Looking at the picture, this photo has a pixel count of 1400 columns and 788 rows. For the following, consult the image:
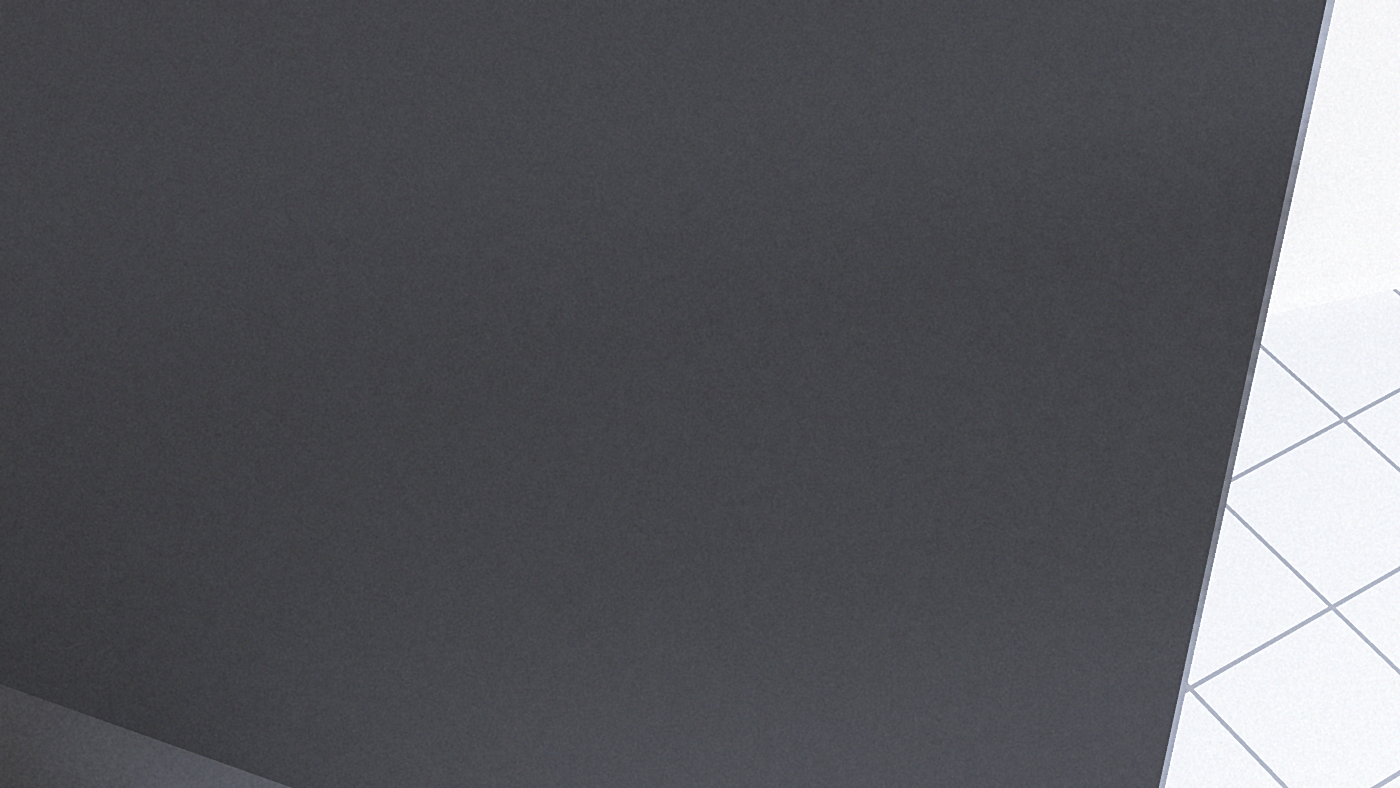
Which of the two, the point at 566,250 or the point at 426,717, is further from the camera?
the point at 426,717

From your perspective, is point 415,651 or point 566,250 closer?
point 566,250

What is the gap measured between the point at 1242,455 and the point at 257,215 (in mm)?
331

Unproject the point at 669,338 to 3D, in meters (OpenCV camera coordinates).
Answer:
(-0.004, -0.007, 0.303)

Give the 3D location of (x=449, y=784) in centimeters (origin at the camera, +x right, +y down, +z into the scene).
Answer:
(-3.9, 6.1, 39.6)

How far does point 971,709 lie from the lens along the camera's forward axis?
330 millimetres

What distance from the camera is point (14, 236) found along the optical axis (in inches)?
13.40

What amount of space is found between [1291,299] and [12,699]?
0.315m

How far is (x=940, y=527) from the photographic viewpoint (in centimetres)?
30.7

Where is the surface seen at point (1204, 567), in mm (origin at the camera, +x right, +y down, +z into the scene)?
(58, 20, 294)

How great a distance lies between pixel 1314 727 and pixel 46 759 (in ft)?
0.873

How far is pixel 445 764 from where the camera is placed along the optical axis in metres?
0.392

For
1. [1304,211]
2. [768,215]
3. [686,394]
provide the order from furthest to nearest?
[1304,211]
[686,394]
[768,215]

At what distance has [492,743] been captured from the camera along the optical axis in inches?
15.07

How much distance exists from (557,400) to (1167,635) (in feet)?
0.265

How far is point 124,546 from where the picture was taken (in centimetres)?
38.5

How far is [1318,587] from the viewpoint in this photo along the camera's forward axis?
22.22 inches

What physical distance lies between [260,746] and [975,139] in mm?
198

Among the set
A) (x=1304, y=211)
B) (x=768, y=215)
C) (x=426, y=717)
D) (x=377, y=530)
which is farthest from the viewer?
(x=1304, y=211)

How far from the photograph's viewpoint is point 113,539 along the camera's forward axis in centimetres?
38.5

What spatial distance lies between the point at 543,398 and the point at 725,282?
38mm

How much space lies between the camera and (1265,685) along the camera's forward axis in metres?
0.546
